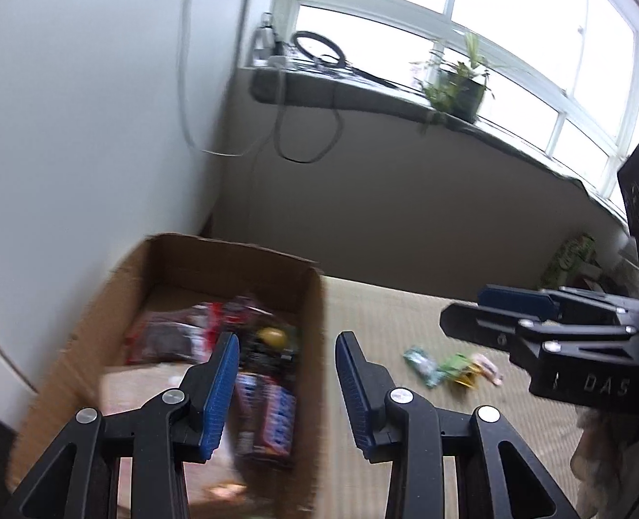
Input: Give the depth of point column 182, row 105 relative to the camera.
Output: Roughly 33.8 cm.
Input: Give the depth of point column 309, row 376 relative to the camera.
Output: Roughly 20.6 cm.
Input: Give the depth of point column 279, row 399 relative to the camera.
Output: Roughly 18.3 cm.
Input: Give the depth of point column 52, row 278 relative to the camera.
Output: Roughly 15.6 cm.
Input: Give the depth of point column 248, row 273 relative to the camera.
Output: Roughly 27.6 cm.
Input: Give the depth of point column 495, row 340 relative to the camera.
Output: Roughly 11.6 cm.
